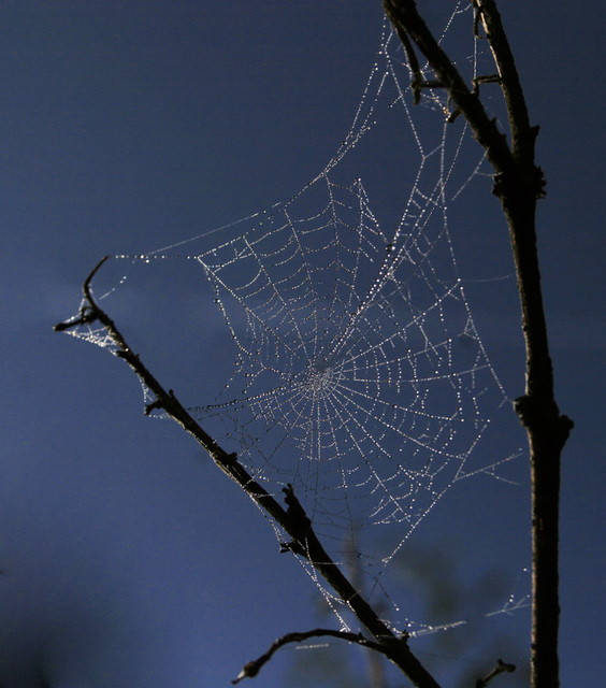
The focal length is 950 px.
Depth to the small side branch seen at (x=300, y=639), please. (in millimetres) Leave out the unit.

428

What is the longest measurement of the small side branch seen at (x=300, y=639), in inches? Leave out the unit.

2.6

